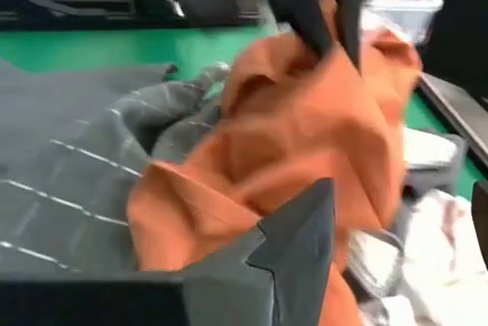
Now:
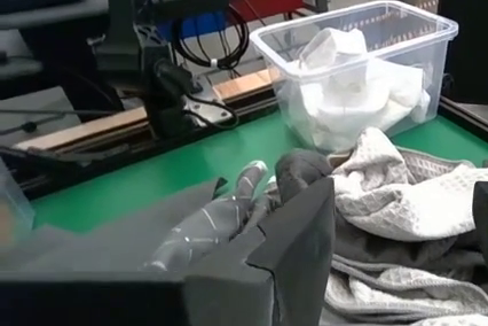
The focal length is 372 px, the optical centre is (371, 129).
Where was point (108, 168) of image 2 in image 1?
[79, 25]
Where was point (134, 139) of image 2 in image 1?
[112, 6]
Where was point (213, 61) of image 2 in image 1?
out of view
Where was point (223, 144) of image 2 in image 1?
[197, 38]
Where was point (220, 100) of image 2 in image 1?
out of view
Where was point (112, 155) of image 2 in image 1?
[86, 15]
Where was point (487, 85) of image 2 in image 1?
[468, 69]
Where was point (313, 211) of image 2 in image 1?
on the gripper
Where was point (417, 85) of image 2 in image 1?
hidden
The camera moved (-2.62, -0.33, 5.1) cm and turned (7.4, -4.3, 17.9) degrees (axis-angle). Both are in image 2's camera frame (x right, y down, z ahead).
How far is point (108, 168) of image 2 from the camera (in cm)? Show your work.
Match in image 1: (79, 25)
Lens distortion: too large to triangulate
Depth by eye ≈ 51.8 cm
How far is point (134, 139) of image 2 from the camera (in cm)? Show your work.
Match in image 1: (112, 6)
Lens distortion: small
Corrected for the turn = (112, 6) rotated by (-7.4, 4.3, -17.9) degrees = (140, 136)
Parallax in x = 140 - 134 = 6 px, too small to triangulate
Depth by eye ≈ 57.6 cm
